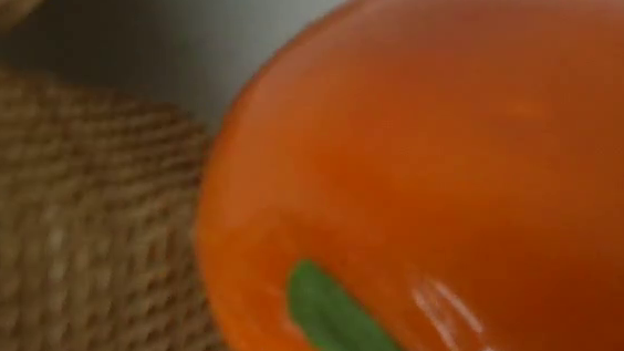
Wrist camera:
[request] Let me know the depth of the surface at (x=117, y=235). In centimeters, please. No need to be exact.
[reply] 25
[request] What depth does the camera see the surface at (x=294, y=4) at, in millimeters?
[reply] 312
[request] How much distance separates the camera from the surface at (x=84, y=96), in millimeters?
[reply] 294
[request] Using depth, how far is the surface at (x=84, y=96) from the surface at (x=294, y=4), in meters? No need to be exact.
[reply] 0.07
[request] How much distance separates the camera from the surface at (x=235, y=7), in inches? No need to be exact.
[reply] 13
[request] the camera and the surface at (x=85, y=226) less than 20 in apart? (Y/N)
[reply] Y.
